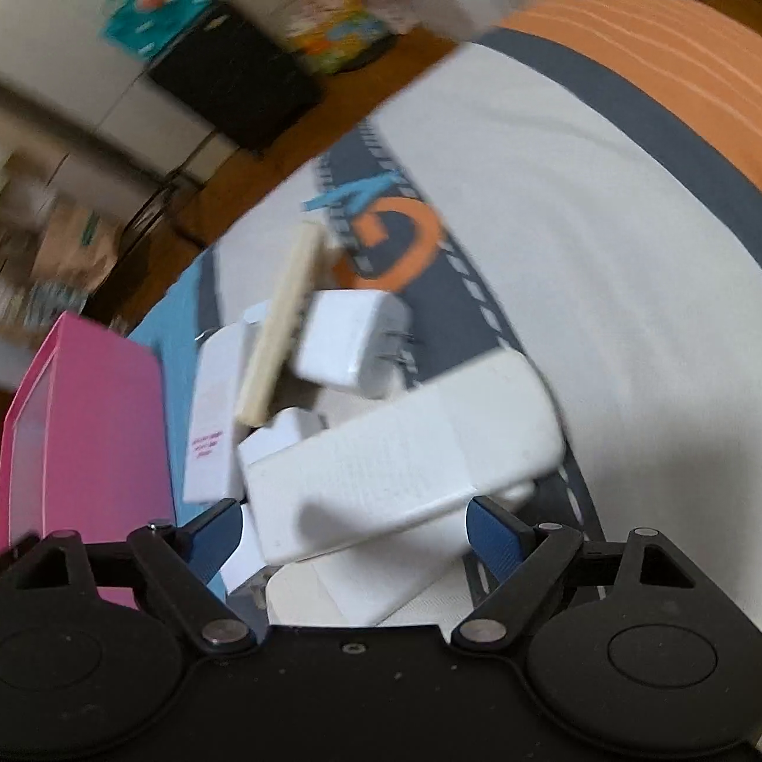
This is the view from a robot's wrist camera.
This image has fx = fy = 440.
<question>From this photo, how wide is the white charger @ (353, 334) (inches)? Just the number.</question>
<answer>2.1</answer>
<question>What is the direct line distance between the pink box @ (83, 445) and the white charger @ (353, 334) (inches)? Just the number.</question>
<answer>8.0</answer>
